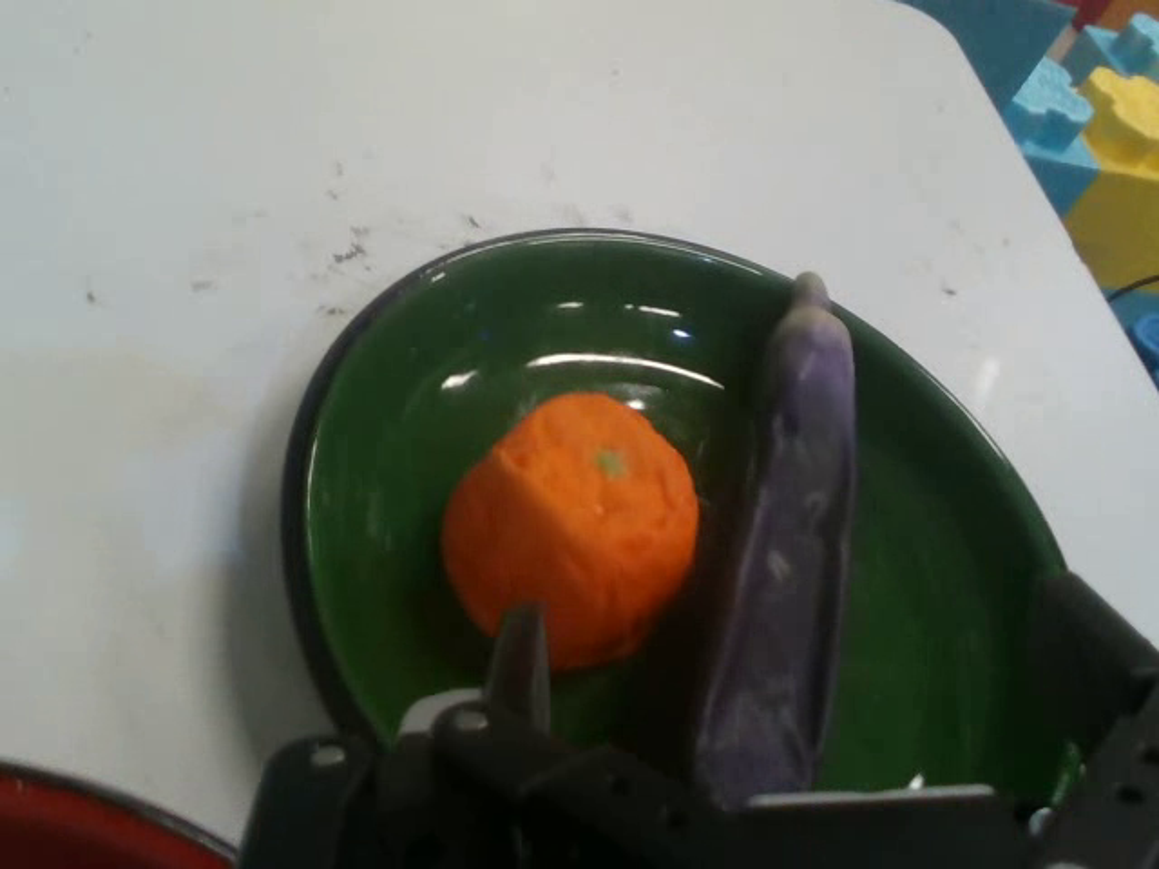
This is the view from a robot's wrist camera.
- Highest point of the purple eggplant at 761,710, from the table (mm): 44
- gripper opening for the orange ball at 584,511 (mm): 65
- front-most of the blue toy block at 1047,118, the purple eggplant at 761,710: purple eggplant
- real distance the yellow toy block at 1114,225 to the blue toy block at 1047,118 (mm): 191
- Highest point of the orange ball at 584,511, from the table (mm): 51
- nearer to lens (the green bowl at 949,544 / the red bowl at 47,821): red bowl
